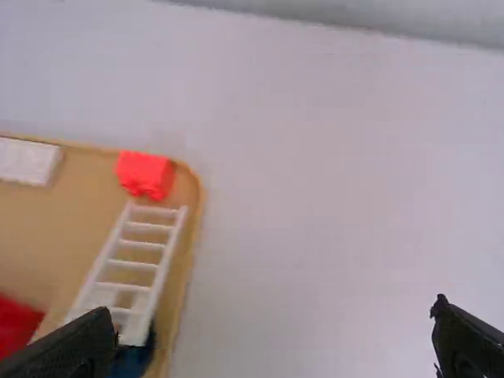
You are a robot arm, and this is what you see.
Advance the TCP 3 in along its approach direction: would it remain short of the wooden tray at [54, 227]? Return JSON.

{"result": true}

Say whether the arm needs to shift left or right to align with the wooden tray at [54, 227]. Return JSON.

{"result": "left"}

